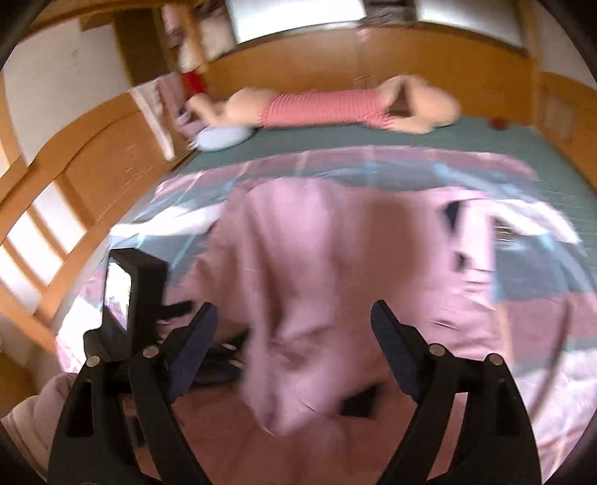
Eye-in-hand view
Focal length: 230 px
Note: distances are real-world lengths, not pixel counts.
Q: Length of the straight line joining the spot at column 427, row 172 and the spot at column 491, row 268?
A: 34.4 cm.
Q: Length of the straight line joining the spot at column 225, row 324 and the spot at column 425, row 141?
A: 81.4 cm.
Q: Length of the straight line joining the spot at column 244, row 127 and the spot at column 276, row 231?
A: 83.3 cm.
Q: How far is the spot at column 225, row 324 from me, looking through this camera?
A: 29.9 cm.
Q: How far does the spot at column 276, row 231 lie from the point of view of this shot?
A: 30.9 cm.
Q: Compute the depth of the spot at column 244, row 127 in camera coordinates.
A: 93.2 cm.
